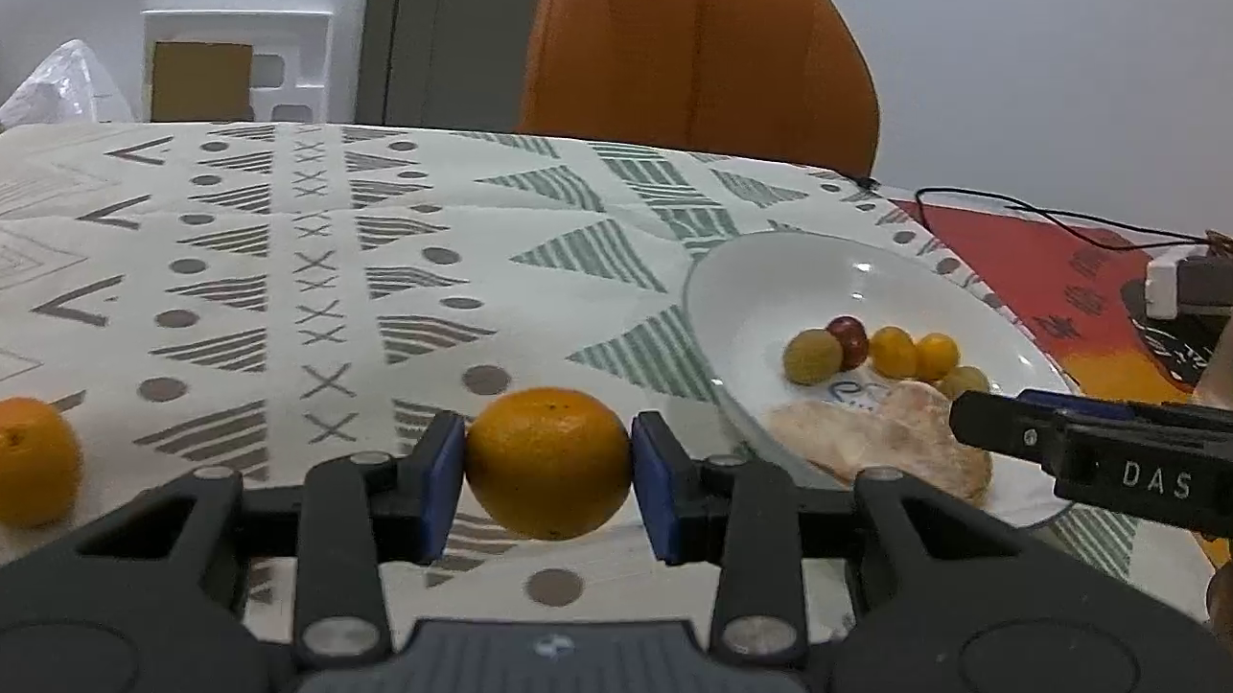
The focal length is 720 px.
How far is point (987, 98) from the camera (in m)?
0.959
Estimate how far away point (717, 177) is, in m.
0.520
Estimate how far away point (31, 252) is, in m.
0.289
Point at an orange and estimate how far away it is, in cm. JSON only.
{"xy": [549, 468], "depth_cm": 13.2}
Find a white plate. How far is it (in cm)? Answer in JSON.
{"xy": [762, 287], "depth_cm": 34.0}
